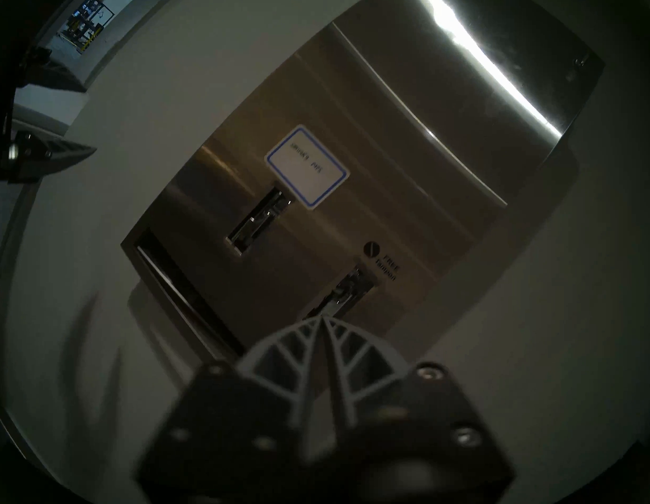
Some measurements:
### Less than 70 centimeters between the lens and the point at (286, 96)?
Yep.

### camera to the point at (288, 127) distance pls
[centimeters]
I'd say 28.9 centimeters.

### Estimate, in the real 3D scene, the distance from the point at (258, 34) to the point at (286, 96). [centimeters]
Around 15.5 centimeters, point to point.

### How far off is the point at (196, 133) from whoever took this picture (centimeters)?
The depth is 35.0 centimeters.

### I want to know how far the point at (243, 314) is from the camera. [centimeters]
The point at (243, 314) sits about 30.4 centimeters away.

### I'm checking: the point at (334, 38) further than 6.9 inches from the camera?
Yep.

